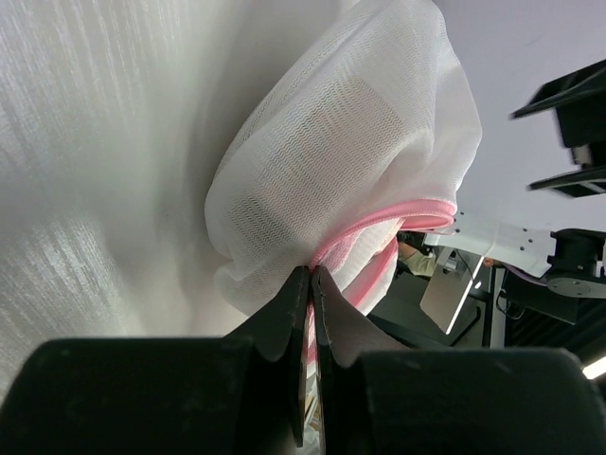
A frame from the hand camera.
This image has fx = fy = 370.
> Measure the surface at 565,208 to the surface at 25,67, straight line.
108.7cm.
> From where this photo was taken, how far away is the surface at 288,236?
14.2cm.
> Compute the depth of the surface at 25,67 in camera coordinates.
6.5cm.
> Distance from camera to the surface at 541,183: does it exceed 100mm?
Yep.
